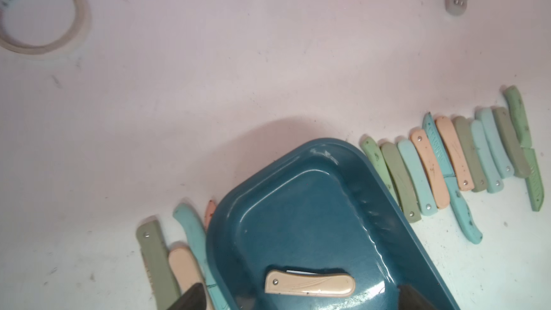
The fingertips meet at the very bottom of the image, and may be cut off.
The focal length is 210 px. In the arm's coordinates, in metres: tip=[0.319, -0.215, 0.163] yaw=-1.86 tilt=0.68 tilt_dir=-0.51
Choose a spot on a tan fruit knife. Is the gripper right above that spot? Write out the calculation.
Tan fruit knife: at (290, 282)
Where the gripper would land: (274, 250)
Offset right in the image ≈ 0.016 m
Offset up in the image ≈ -0.031 m
Image right, in the arm's axes = (cos(yaw), sin(yaw)) = (cos(-1.86), sin(-1.86)) = (-0.285, -0.958)
Image up, in the arm's axes = (-sin(yaw), cos(yaw)) = (0.958, -0.285)
Move = offset right × image right + offset up × image up = 0.016 × (-0.285, -0.958) + (-0.031) × (0.958, -0.285) = (-0.034, -0.006) m
Goal = tip + move = (0.319, -0.215) + (-0.034, -0.006) = (0.285, -0.221) m
Length of the move = √((-0.034)² + (-0.006)²) = 0.035 m
Lined up (within 0.02 m)? 0.035 ≥ 0.02, so no
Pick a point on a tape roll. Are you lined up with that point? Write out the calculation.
Tape roll: at (57, 48)
Where the gripper would land: (274, 250)
Offset right in the image ≈ -0.233 m
Offset up in the image ≈ 0.198 m
Image right, in the arm's axes = (cos(yaw), sin(yaw)) = (cos(-1.86), sin(-1.86)) = (-0.285, -0.958)
Image up, in the arm's axes = (-sin(yaw), cos(yaw)) = (0.958, -0.285)
Move = offset right × image right + offset up × image up = -0.233 × (-0.285, -0.958) + 0.198 × (0.958, -0.285) = (0.256, 0.167) m
Goal = tip + move = (0.319, -0.215) + (0.256, 0.167) = (0.575, -0.048) m
Length of the move = √(0.256² + 0.167²) = 0.306 m
Lined up (within 0.02 m)? 0.306 ≥ 0.02, so no
